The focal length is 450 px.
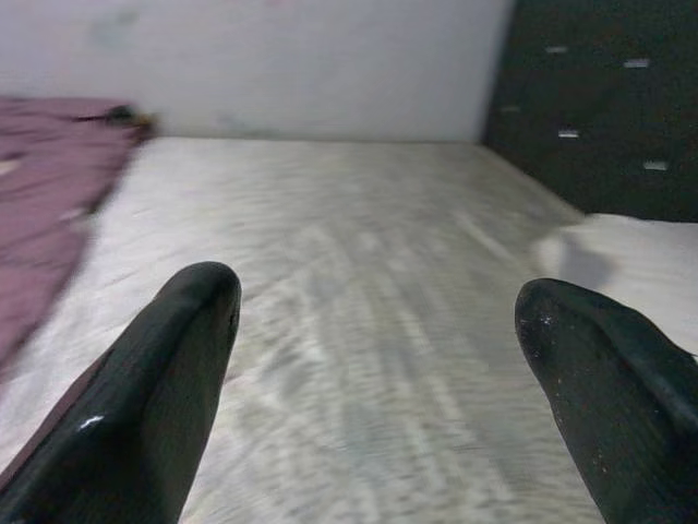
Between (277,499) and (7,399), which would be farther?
(7,399)

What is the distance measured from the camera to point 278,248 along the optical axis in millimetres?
813

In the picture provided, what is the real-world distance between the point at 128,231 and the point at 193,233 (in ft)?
0.384

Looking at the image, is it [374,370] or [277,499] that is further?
[374,370]

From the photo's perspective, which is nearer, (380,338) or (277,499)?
(277,499)

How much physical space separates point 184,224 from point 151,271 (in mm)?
166

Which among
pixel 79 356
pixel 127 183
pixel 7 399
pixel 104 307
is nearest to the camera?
pixel 7 399

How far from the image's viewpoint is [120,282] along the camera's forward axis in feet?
2.242

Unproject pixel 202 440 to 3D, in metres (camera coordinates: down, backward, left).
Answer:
(0.034, -0.084, 0.028)

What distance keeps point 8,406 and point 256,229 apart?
481mm

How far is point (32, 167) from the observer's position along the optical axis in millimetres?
925

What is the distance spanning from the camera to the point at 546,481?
465 mm

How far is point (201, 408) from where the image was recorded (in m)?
0.080

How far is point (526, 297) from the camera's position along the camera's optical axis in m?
0.098

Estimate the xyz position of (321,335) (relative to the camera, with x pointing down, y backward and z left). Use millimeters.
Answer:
(106, -626, 43)

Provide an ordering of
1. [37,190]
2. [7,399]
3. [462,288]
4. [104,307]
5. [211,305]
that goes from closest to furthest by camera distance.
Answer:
[211,305]
[7,399]
[104,307]
[462,288]
[37,190]

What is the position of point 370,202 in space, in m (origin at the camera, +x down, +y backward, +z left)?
(-0.135, -1.024, -0.043)

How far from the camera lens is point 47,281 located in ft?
2.114

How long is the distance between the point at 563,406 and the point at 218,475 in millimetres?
437

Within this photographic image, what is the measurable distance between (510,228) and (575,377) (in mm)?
964

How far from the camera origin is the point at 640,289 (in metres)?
0.552

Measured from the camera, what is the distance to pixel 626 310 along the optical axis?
76 mm

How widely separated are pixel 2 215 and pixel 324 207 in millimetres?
593
